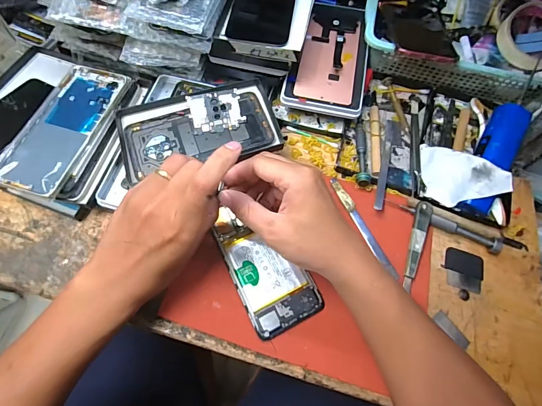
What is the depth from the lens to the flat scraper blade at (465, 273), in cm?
38.2
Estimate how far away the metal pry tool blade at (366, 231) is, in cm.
39.8
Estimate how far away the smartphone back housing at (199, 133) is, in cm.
40.8
